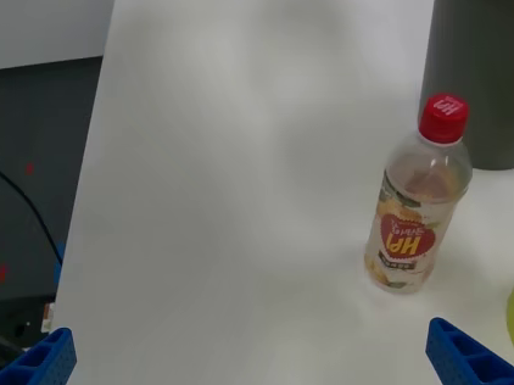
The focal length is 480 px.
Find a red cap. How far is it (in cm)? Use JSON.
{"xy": [443, 117], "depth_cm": 33.0}
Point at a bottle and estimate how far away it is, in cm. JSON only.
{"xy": [422, 188], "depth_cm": 36.4}
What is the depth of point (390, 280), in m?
0.46
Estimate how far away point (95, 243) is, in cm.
52.2
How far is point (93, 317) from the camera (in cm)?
46.5
